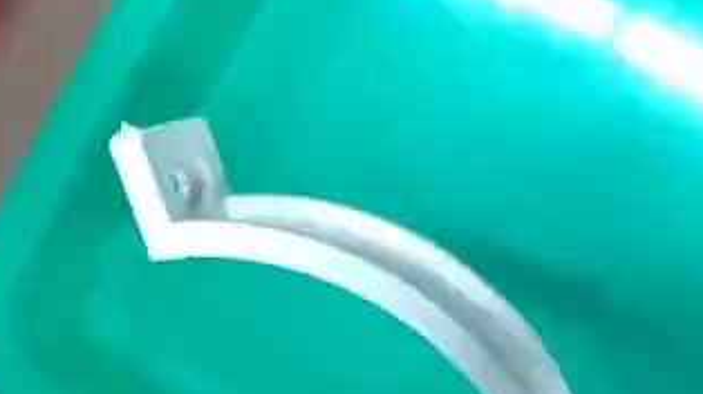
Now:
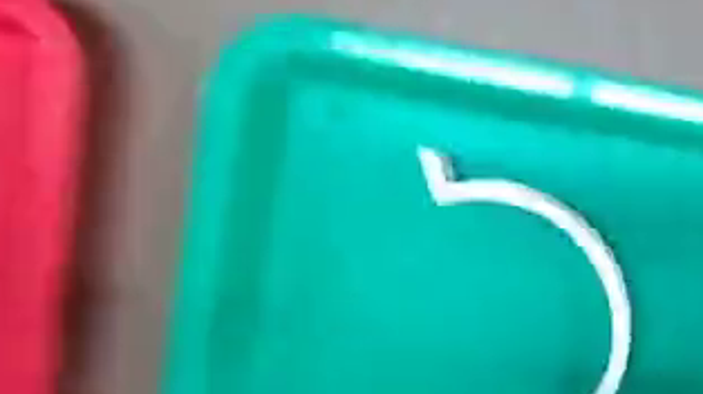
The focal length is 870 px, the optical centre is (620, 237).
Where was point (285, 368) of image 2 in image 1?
[236, 125]
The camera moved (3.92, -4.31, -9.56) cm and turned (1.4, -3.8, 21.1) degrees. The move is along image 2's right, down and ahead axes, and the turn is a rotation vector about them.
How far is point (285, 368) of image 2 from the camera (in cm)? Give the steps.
Match in image 1: (236, 125)
Lens distortion: small
Corrected for the turn = (236, 125) rotated by (-1.4, 3.8, -21.1) degrees = (292, 280)
Shift in y = 280 - 368 = -88 px
Pixels from centre = 280 - 237 = 43 px
Depth = (focal length * move down - pixels from centre * move ahead) / shift = (870 * (-4.31) - 43 * (-9.56)) / (-88) = (-3749.7 - (-411.08)) / (-88) = -3338.62 / (-88) = 37.9 cm
